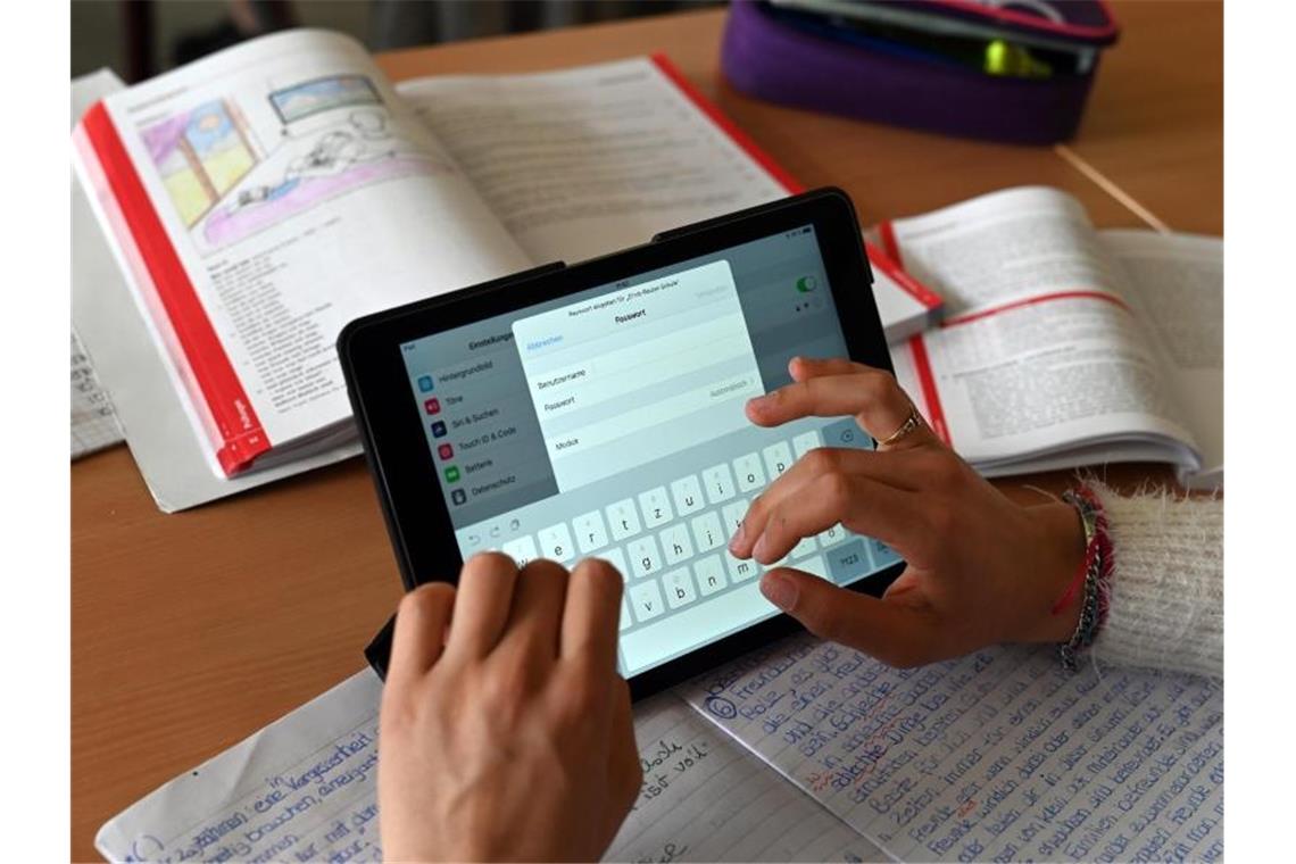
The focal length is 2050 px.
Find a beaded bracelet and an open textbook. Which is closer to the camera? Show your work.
Beaded bracelet: pixel (1088, 576), depth ≈ 96.1 cm
Open textbook: pixel (385, 206), depth ≈ 110.2 cm
Depths: 96.1 < 110.2
Closer: beaded bracelet
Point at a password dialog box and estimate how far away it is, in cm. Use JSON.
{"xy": [638, 372], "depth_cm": 90.9}
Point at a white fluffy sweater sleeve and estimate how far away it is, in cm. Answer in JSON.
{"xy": [1164, 584], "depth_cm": 96.8}
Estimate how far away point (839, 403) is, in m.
0.903
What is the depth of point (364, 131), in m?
1.152
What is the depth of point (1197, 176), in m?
1.345
